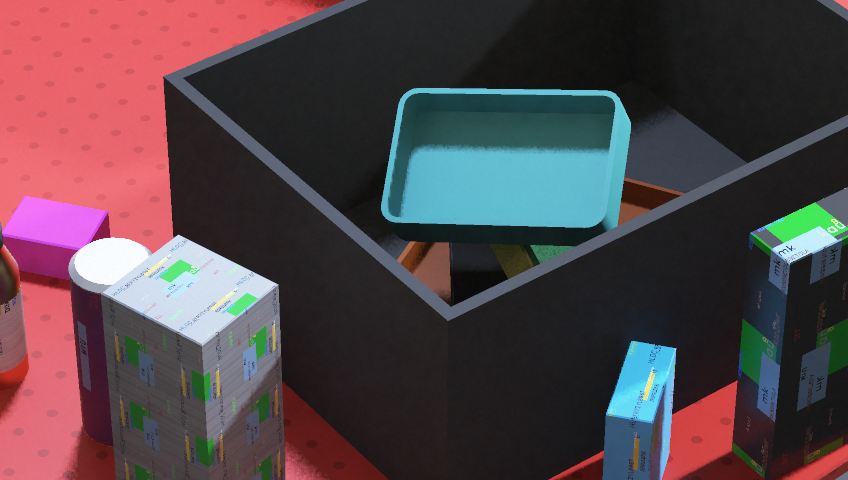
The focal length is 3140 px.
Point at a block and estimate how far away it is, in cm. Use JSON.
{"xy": [51, 234], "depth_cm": 209.4}
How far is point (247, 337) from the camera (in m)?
1.798
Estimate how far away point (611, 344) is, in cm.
192.0
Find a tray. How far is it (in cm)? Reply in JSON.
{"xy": [506, 166], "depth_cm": 199.7}
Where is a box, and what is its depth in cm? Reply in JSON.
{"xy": [640, 414], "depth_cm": 186.7}
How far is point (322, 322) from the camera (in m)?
1.944
